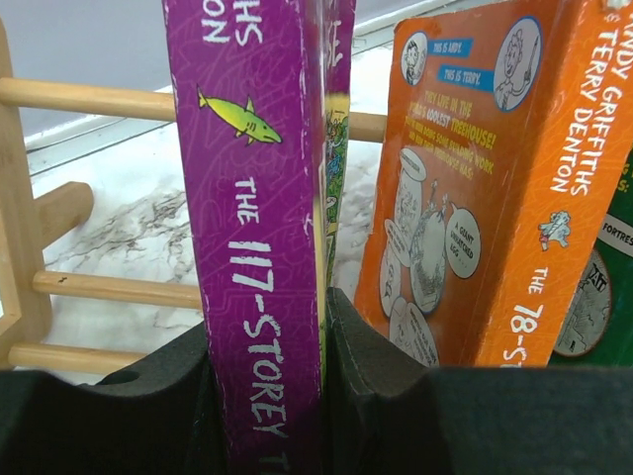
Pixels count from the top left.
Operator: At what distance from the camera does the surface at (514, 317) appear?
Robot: 4.7 inches.
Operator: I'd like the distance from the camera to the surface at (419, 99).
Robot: 7.2 inches.
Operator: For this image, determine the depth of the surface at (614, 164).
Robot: 4.1 inches.
